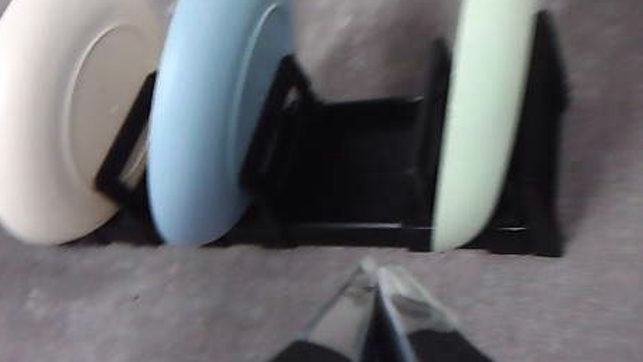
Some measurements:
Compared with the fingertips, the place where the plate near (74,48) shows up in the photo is higher.
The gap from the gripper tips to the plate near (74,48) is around 0.353 metres.
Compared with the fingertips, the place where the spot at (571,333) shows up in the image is lower.
